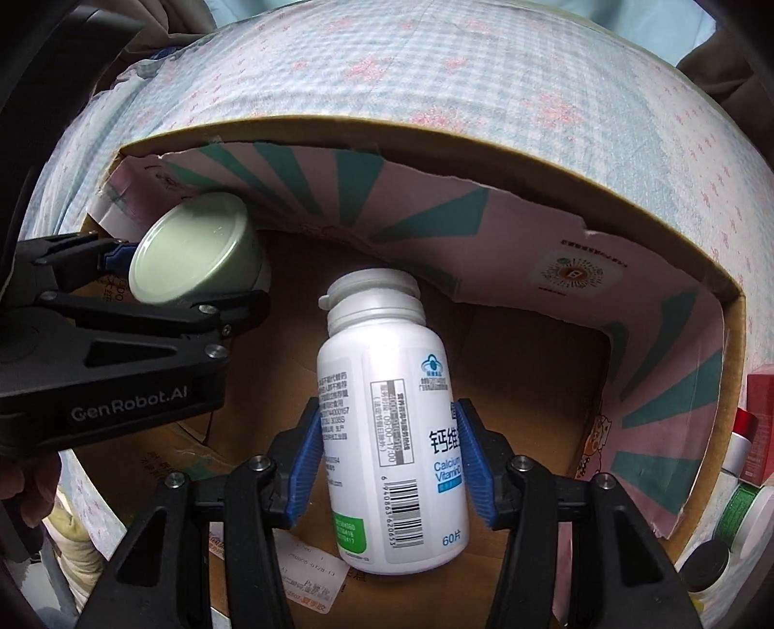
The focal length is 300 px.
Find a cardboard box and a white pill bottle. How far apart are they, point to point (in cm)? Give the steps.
Cardboard box: pixel (533, 372), depth ~ 13.9 cm
White pill bottle: pixel (391, 438), depth ~ 8.9 cm
Gap in the image plane ~ 7.5 cm
Depth gap = 13.9 - 8.9 = 5.0 cm
Distance = sqrt(gap in the image plane**2 + depth gap**2) = sqrt(7.5**2 + 5.0**2) = 9.0 cm
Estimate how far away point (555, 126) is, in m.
0.15
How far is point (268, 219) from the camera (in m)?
0.15
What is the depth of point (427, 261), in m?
0.12
